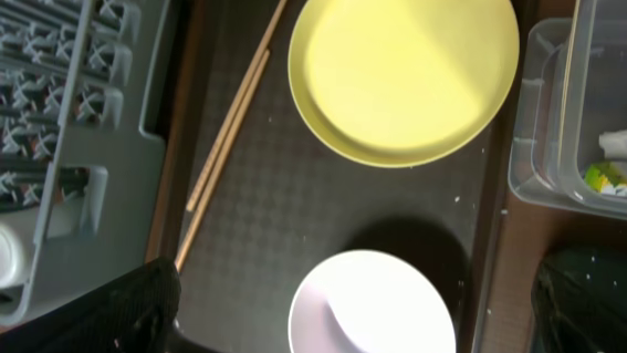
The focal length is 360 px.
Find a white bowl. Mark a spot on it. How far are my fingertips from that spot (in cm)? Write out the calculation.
Where the fingertips would meet: at (349, 291), depth ≈ 9.5 cm
White bowl: at (369, 314), depth ≈ 29.2 cm
Ahead = object depth - fingertip depth = 29.2 - 9.5 = 19.7 cm
Right of the fingertips ≈ 1.6 cm
Down from the fingertips ≈ 9.2 cm
Total distance = √(ahead² + right² + down²) = √(19.7² + 1.6² + 9.2²) = 21.8 cm
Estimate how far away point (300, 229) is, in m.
0.321
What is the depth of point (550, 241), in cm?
26.2
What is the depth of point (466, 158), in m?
0.284
